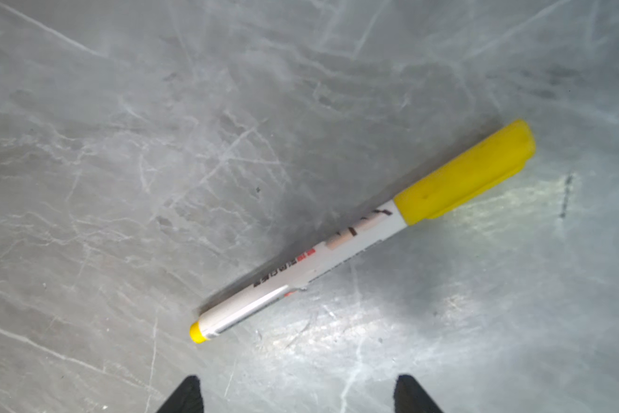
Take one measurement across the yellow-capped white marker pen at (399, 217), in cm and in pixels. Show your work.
Actual size ≈ 14.8 cm
Edge pixels: (197, 342), (532, 136)
Apparent size = √((532 − 197)² + (342 − 136)²) = 393 px
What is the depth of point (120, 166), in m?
0.139
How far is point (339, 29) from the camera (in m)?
0.107
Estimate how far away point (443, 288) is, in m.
0.116
